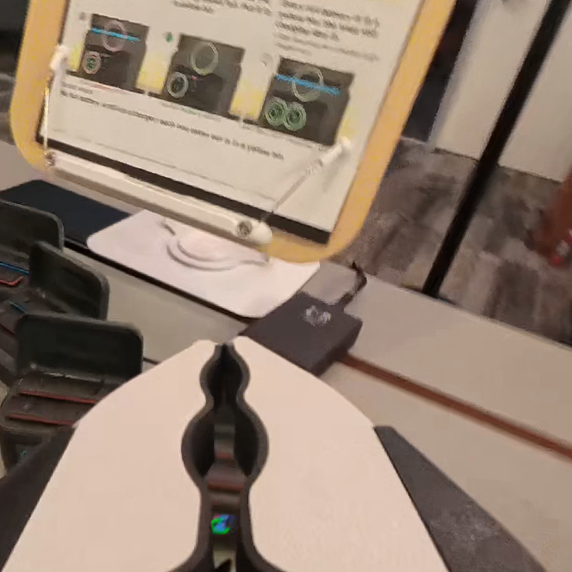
The front-to-back separation from the surface at (119, 420) back to the surface at (348, 152) is 303 millimeters.
The depth at the surface at (265, 395) is 102 millimeters.
Ranking the surface at (4, 178) and the surface at (245, 97) by depth, the farther comes out as the surface at (4, 178).
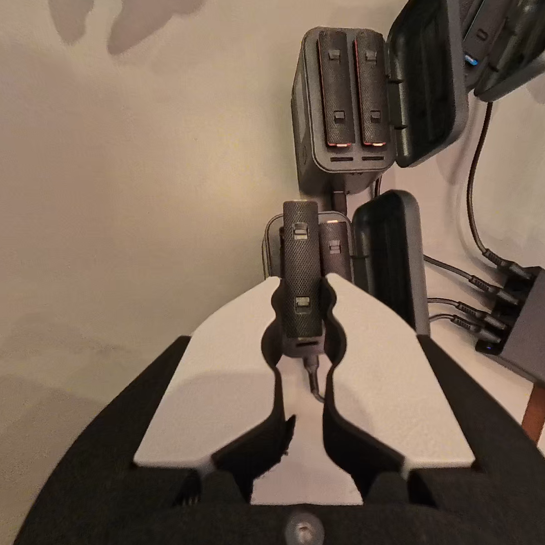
The front-to-back separation from the surface at (263, 470) back to the surface at (343, 43) is 106 millimeters.
The depth at the surface at (99, 528) is 53 millimeters.
Ranking the surface at (441, 217) and the surface at (324, 141) by depth, the farther comes out as the surface at (441, 217).
